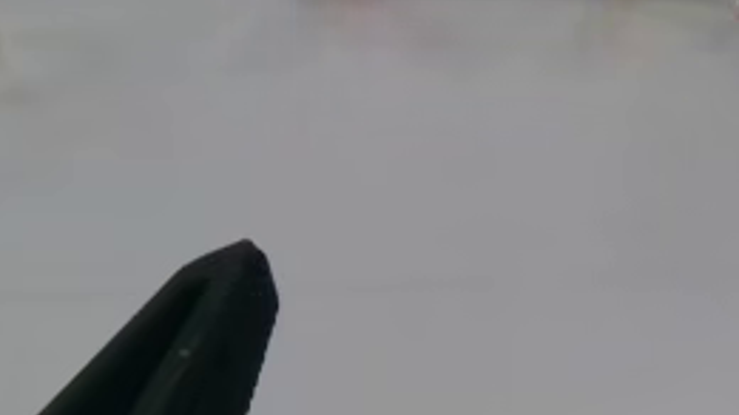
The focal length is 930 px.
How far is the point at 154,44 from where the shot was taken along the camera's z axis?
20.19 inches

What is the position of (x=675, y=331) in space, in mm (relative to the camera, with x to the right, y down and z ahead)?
(106, 42, 307)

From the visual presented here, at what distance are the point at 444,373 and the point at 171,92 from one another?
0.755ft

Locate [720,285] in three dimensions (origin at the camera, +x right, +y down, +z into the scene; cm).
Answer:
(12.9, 2.8, 32.3)

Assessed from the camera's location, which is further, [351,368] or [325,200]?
[325,200]

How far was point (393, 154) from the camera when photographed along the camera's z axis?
1.349 feet

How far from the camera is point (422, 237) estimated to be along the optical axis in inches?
14.32

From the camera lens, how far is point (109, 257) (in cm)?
37.6

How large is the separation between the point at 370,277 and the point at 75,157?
158 mm

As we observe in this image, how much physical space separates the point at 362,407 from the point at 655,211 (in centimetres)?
14.7

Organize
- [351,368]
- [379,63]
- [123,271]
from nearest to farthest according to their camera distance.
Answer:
[351,368] → [123,271] → [379,63]

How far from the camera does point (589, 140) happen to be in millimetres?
407

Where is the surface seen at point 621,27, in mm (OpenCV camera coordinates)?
(134, -96, 487)

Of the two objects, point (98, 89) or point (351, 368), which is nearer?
point (351, 368)

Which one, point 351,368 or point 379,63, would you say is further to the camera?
point 379,63

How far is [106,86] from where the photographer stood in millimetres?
481

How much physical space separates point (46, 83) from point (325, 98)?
135mm

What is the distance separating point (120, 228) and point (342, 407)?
0.445 ft

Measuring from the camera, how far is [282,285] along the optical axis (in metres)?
0.354

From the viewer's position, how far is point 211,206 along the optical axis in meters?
0.395

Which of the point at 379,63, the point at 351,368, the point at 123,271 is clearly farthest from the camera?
the point at 379,63

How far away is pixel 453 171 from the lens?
0.397 metres
